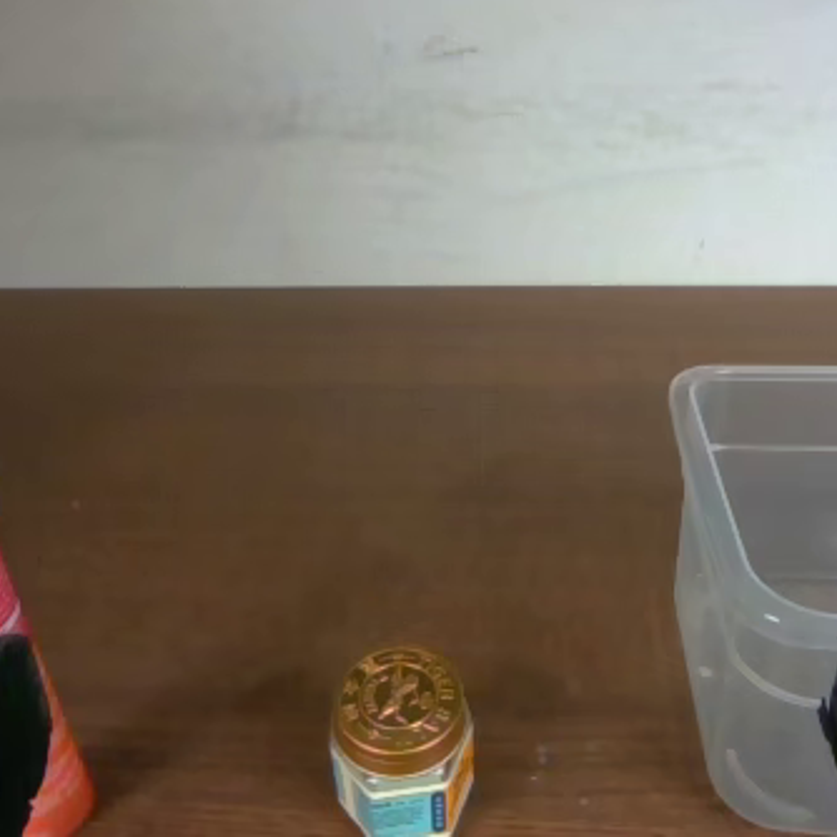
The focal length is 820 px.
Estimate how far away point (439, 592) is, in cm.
35.3
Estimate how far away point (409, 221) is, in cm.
62.8
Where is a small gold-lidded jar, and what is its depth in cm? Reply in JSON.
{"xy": [402, 715], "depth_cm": 23.8}
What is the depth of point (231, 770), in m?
0.280
